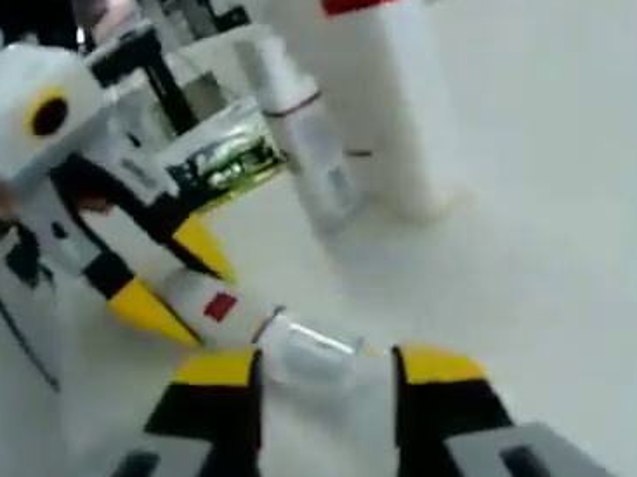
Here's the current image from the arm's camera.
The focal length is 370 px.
For the surface at x=301, y=332 versus the surface at x=288, y=139, the deeper object is the surface at x=288, y=139.
For the surface at x=177, y=210 versus the surface at x=538, y=28, the deeper object is the surface at x=538, y=28.
For the surface at x=434, y=274 versus the surface at x=504, y=346, the deeper object is the surface at x=434, y=274.
The z-distance from the camera to the surface at x=500, y=42 is 14 inches.
The segment joining the surface at x=177, y=210 and the surface at x=288, y=139 has a length of 3 inches.
